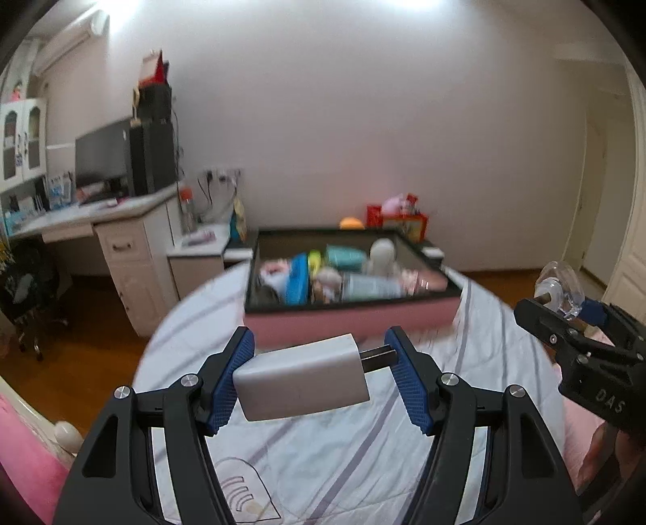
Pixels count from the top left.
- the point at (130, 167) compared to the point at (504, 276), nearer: the point at (130, 167)
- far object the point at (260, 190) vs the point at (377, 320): the point at (260, 190)
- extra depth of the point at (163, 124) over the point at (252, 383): 0.849 m
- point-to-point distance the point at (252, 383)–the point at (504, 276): 2.572 m
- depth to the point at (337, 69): 1.068 m
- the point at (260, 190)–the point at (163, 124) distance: 0.682 m
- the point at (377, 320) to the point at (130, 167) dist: 1.246 m
